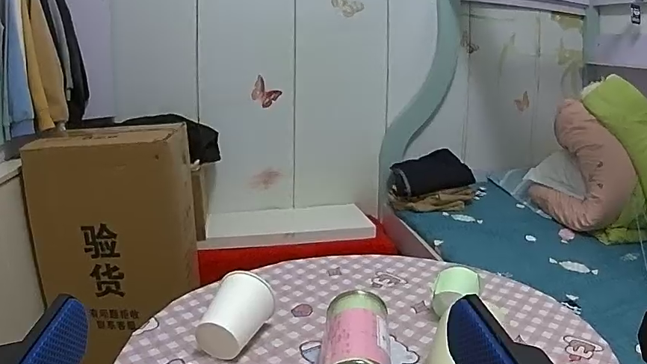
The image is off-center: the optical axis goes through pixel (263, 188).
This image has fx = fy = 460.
Q1. Tell me the coordinates of the white paper cup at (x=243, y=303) in the camera's frame of reference, where the axes are x right, y down, z forward, in m.
A1. (-0.026, 0.145, 0.481)

